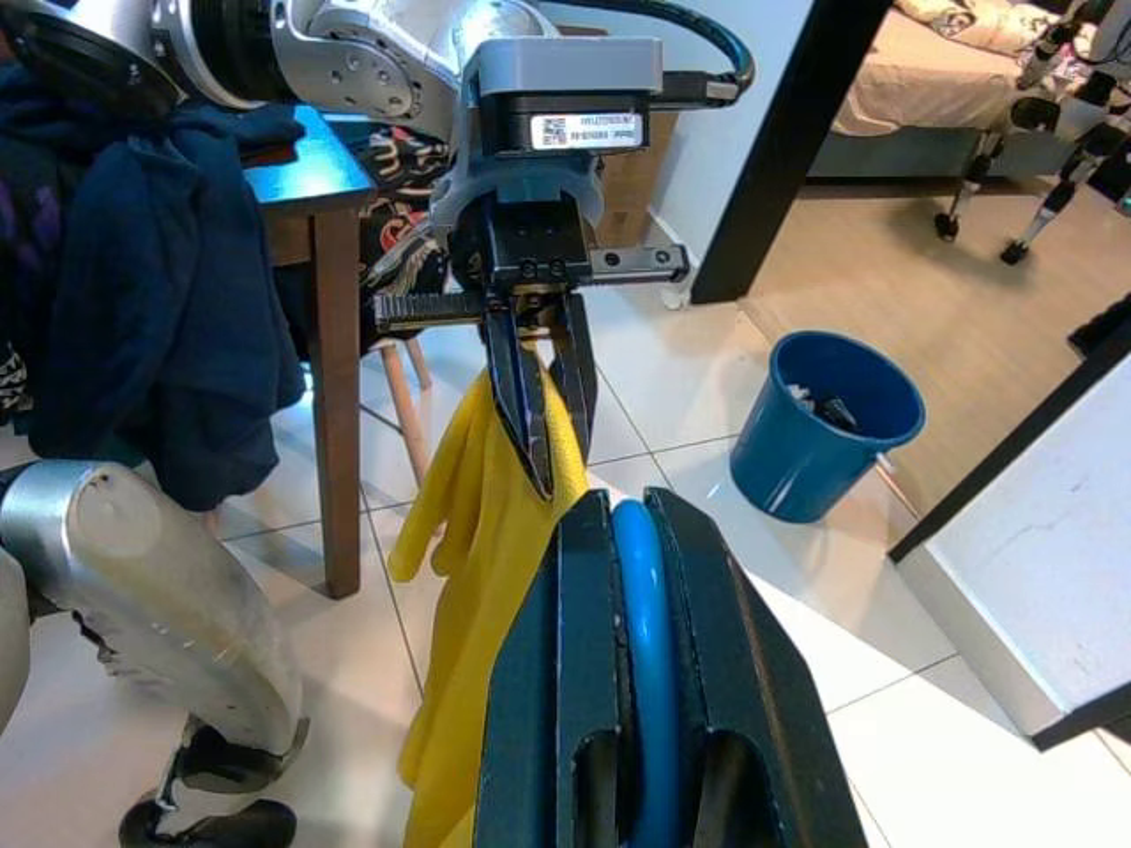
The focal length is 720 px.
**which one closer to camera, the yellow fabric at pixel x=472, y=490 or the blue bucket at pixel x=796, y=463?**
The yellow fabric.

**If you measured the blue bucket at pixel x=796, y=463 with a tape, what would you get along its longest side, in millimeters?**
349 millimeters.

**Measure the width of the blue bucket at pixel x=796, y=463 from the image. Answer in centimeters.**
23.2 centimeters.

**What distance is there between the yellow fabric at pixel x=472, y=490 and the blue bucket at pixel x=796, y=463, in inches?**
39.3 inches.

